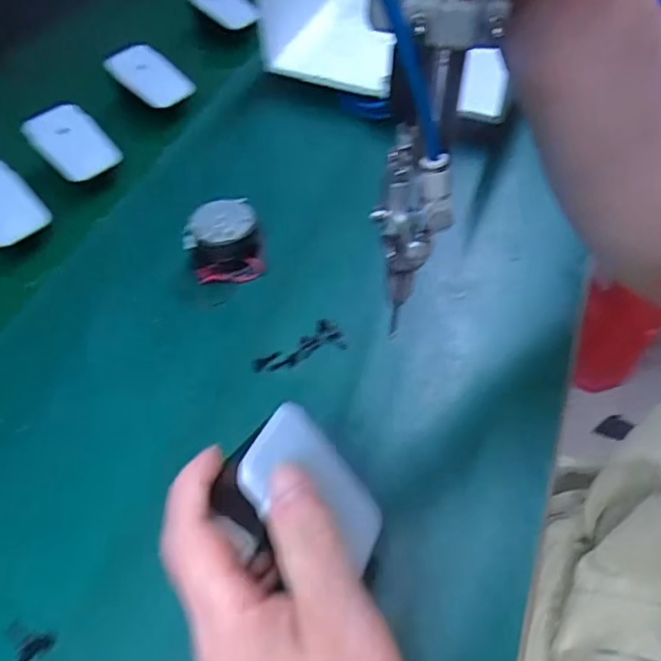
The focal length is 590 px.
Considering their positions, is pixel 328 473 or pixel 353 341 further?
pixel 353 341

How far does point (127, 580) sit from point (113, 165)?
32.4cm

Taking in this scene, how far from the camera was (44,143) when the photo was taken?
0.467m

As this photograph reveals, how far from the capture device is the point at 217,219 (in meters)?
0.400

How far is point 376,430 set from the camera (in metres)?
0.346

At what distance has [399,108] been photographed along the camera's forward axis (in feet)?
1.650

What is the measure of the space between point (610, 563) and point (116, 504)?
9.57 inches

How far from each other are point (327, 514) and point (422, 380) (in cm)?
17.1

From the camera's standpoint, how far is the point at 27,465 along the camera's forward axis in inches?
12.97

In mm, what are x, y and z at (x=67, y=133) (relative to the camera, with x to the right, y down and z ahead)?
(-213, -159, 476)

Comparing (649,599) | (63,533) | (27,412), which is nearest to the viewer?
(649,599)

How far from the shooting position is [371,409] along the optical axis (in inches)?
13.78

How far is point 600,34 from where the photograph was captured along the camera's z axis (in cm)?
22.2

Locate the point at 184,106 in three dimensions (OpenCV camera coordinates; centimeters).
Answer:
(-13.3, -20.5, 53.8)

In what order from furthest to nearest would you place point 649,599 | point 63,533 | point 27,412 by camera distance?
point 27,412, point 63,533, point 649,599

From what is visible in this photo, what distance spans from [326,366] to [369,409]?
0.039m

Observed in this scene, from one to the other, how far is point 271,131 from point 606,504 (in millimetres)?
403

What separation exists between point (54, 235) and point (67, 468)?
206 mm

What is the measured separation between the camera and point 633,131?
25.7 cm

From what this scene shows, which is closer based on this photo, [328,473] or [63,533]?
[328,473]

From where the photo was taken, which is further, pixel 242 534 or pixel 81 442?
pixel 81 442

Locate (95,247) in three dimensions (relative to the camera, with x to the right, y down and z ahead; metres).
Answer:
(-0.179, -0.063, 0.448)

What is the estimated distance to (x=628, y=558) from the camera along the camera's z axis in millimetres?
243
